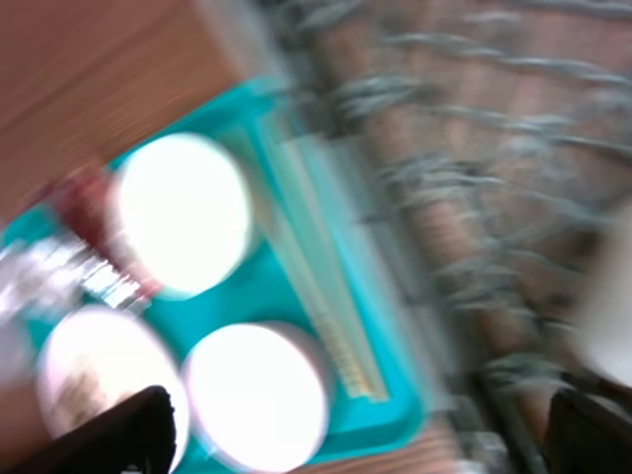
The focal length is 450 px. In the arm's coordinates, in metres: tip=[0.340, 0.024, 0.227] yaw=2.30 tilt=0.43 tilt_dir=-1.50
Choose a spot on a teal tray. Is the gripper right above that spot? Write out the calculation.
Teal tray: pixel (372, 427)
Going straight down, the gripper lands at: (474, 244)
Error right in the picture ≈ -0.073 m
Error up in the picture ≈ -0.156 m
Picture right, in the arm's axes = (cos(yaw), sin(yaw)) = (cos(2.30), sin(2.30)) = (-0.666, 0.746)
Picture up, in the arm's axes = (-sin(yaw), cos(yaw)) = (-0.746, -0.666)
Move = error right × picture right + error up × picture up = -0.073 × (-0.666, 0.746) + (-0.156) × (-0.746, -0.666) = (0.165, 0.049) m
Target = tip + move = (0.340, 0.024) + (0.165, 0.049) = (0.505, 0.073) m
Distance to move = √(0.165² + 0.049²) = 0.172 m
Lined up (within 0.02 m)? 0.172 ≥ 0.02, so no
